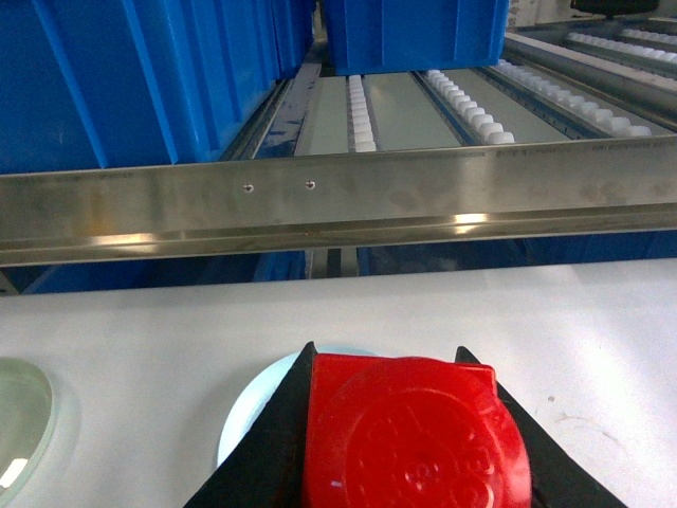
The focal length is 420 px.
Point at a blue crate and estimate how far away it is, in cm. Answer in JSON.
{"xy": [377, 36], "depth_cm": 75.7}
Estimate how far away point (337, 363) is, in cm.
7.7
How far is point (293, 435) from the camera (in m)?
0.067
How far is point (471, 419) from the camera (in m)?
0.062
